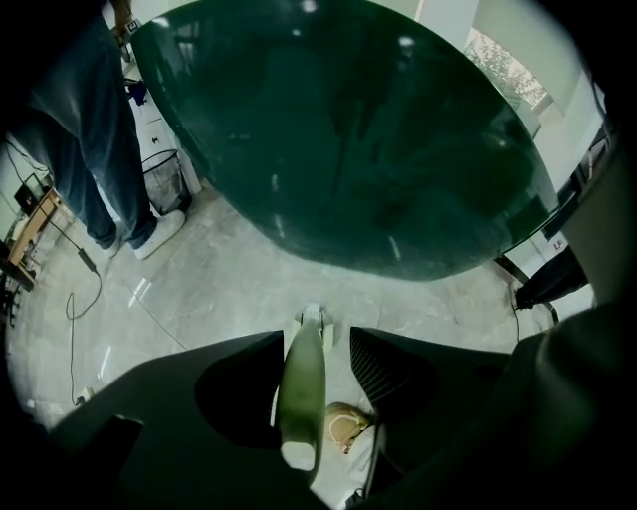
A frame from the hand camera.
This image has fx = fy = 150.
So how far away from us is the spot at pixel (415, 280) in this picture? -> Around 53.8 centimetres.
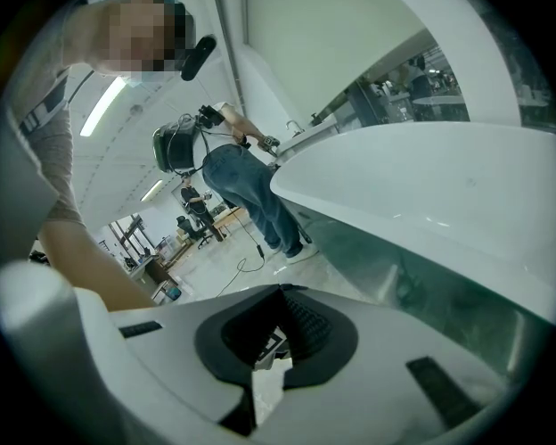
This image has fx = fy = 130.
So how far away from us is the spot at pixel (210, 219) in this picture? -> Around 297.2 centimetres.
